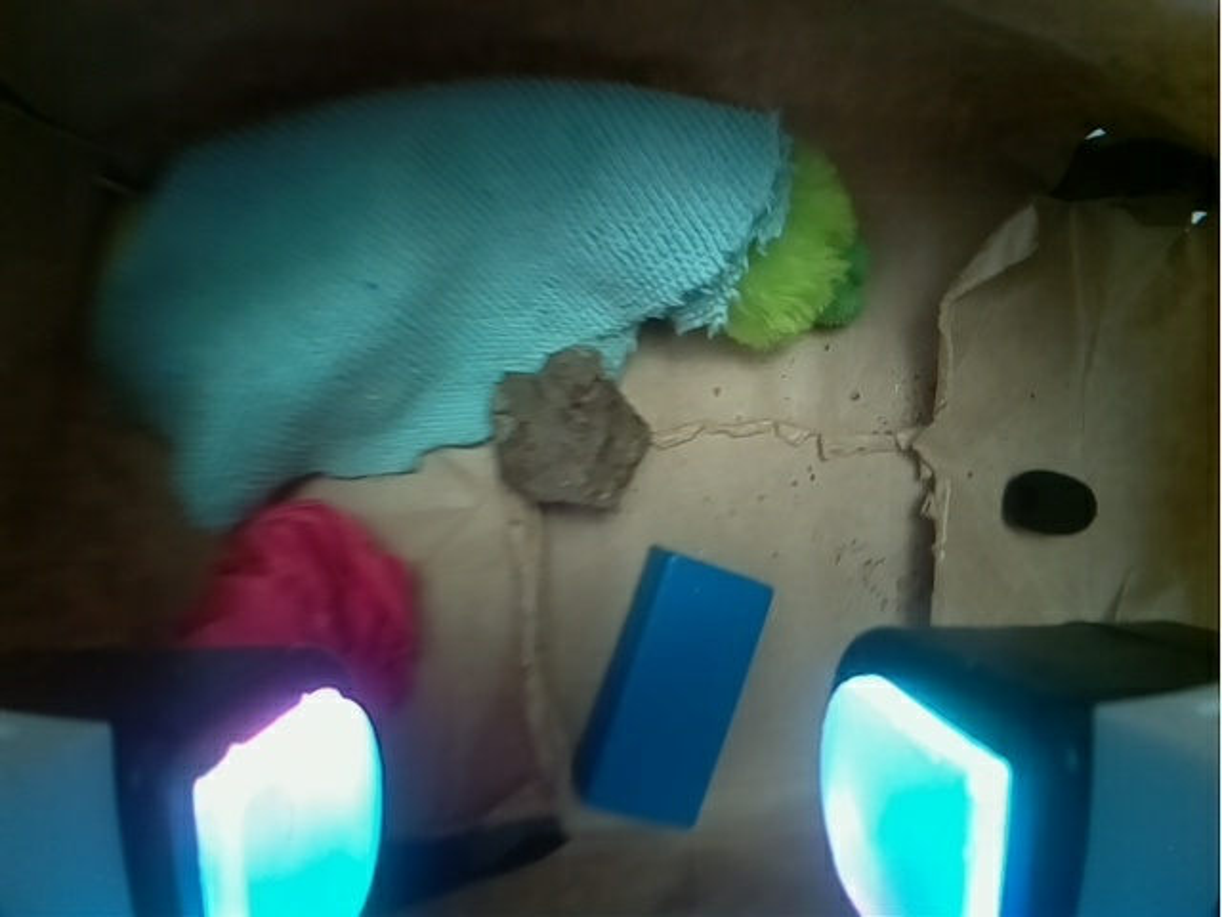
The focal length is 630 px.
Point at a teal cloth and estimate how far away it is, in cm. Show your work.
Position in the image: (325, 291)
Opposite edges: (106, 368), (787, 157)
Span in the image = sqrt((787 - 106)^2 + (368 - 157)^2) = 713 px
Real span ≈ 12.9 cm
Depth = focal length * real span / span in the image = 630 * 12.9 / 713 = 11.4 cm
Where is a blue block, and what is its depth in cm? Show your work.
Position in the image: (673, 686)
Opposite edges: (627, 814), (712, 566)
Span in the image = sqrt((712 - 627)^2 + (814 - 566)^2) = 262 px
Real span ≈ 5.7 cm
Depth = focal length * real span / span in the image = 630 * 5.7 / 262 = 13.7 cm
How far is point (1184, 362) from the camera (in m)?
0.15
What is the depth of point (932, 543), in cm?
15.7
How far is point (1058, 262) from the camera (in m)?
0.16
